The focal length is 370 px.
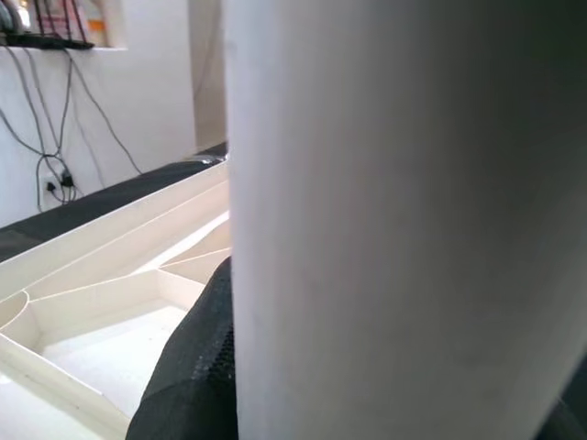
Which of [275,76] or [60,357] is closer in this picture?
[275,76]

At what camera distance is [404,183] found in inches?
1.80

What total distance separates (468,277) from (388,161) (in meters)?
0.020

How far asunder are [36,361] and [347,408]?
211 millimetres

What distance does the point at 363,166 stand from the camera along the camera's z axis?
46 mm

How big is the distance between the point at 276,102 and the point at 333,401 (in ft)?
0.152

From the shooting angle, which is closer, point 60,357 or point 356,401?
point 356,401

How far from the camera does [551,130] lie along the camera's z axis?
0.144 feet

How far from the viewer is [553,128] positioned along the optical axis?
44mm

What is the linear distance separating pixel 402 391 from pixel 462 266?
0.023 meters

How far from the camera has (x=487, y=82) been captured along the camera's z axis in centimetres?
4.1

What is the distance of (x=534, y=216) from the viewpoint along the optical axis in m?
0.047

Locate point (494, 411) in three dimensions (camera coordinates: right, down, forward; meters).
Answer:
(0.033, 0.032, 0.061)

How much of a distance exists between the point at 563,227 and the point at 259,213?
1.62 inches

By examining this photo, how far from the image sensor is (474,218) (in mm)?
47

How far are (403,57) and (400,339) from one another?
0.038m

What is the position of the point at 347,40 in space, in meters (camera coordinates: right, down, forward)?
(0.006, -0.020, 0.042)

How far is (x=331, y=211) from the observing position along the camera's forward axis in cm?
4.9

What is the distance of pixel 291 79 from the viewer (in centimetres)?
4.5

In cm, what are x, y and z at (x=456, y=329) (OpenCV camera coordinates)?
(2.3, 1.6, 5.3)

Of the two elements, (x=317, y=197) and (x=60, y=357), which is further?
(x=60, y=357)
